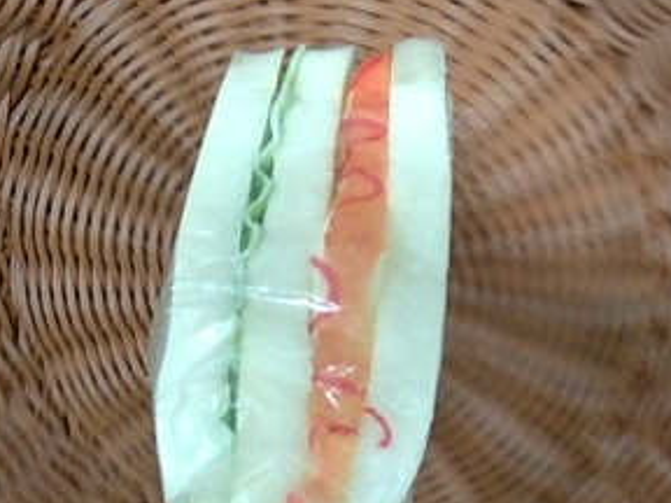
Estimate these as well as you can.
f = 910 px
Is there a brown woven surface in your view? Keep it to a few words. Yes, there is.
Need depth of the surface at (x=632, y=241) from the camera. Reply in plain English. The picture puts the surface at (x=632, y=241) at a depth of 27.6 cm.
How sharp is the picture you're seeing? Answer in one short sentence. The picture is rather soft and lacks fine detail.
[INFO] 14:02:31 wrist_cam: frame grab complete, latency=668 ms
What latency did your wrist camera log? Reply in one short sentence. The logged latency was 668 ms.
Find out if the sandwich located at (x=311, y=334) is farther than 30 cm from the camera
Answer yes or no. no
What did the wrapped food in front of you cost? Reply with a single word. Unknown
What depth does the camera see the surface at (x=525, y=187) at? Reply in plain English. The range from the camera to the surface at (x=525, y=187) is 27.5 cm.
